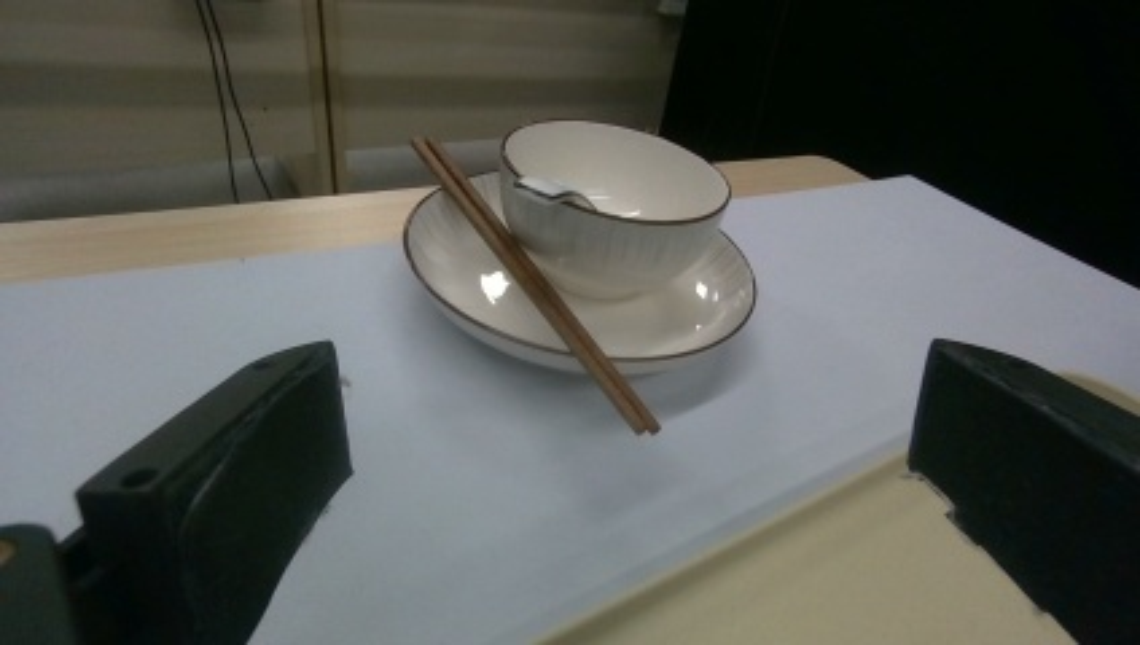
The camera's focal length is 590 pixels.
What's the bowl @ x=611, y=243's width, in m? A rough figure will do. roughly 0.11 meters
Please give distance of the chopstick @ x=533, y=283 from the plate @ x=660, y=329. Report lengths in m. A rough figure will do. Roughly 0.08 meters in a straight line.
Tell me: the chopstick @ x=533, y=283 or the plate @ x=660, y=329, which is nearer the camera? The chopstick, by the look of it.
